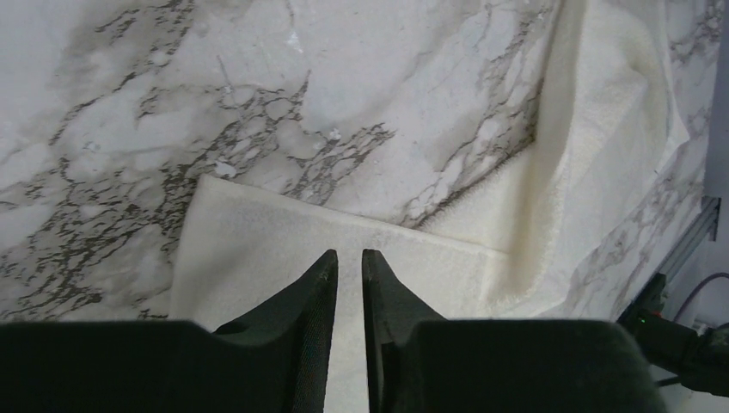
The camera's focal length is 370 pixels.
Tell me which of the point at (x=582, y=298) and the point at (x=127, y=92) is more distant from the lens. The point at (x=582, y=298).
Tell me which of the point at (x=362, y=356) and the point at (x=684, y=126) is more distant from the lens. The point at (x=684, y=126).
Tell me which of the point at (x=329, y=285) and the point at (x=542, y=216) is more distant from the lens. The point at (x=542, y=216).
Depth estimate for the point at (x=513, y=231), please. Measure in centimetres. Approx. 27.9 cm.
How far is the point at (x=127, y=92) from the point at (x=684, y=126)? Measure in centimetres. Approx. 60.6 cm.
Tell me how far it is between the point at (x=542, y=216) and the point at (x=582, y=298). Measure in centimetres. Approx. 20.8 cm.
